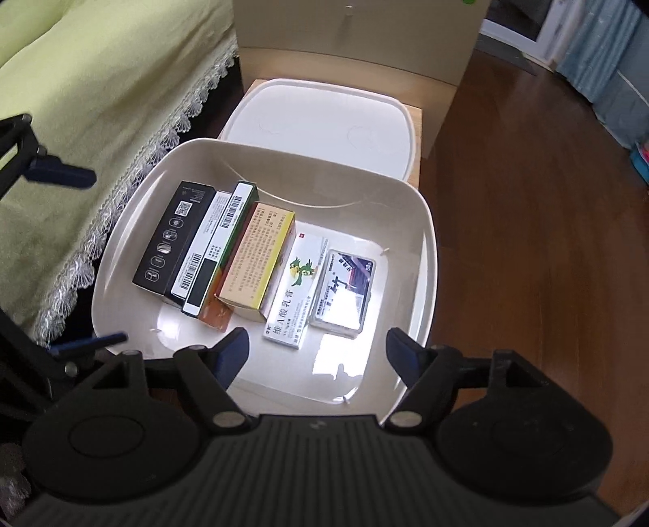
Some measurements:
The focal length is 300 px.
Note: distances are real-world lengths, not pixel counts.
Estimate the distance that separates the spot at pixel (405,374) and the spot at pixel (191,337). 11.5 inches
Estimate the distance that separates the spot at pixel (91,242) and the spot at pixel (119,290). 8.6 inches
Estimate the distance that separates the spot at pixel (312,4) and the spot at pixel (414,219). 16.6 inches
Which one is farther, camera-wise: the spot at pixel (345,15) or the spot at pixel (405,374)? the spot at pixel (345,15)
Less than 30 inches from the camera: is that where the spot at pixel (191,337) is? yes
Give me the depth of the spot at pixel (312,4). 15.0 inches
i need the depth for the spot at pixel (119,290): 10.2 inches
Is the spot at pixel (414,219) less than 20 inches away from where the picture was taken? yes
